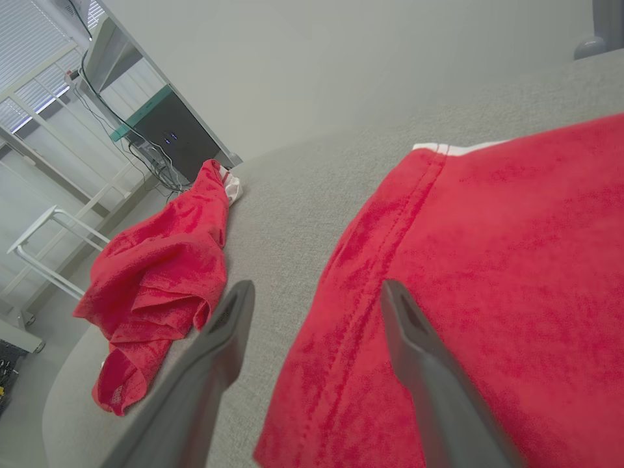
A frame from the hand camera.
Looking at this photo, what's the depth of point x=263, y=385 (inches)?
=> About 6.8 in.
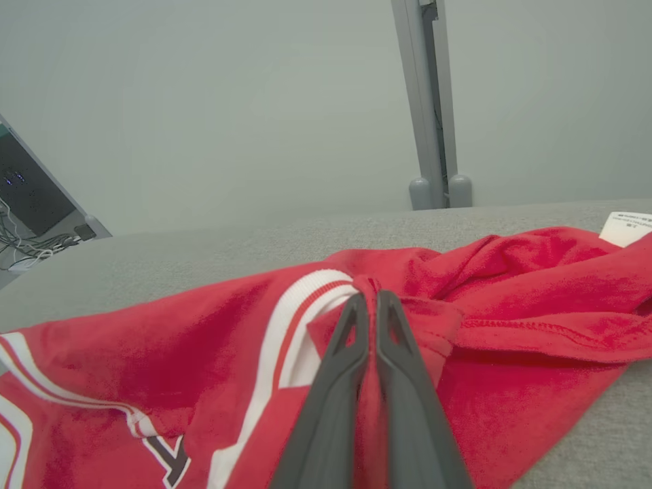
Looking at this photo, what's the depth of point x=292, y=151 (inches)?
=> About 26.3 in.
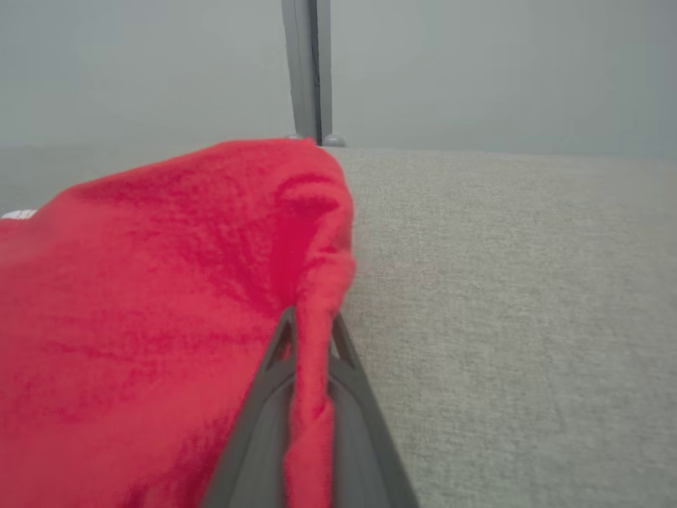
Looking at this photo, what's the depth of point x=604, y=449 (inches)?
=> About 4.2 in.
